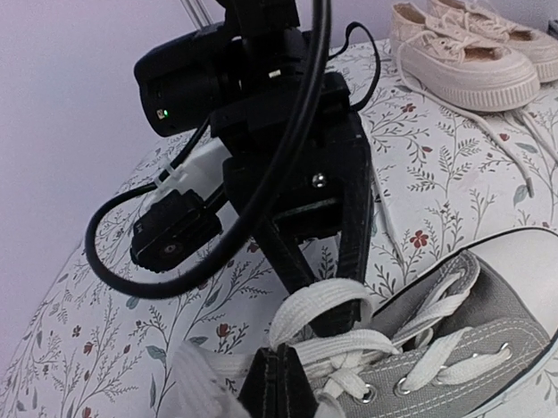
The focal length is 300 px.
far object the spot at column 445, row 294 vs the spot at column 388, row 193	The spot at column 388, row 193
the spot at column 279, row 217 vs the spot at column 408, row 129 farther	The spot at column 408, row 129
distance from camera to the spot at column 12, row 239	315 mm
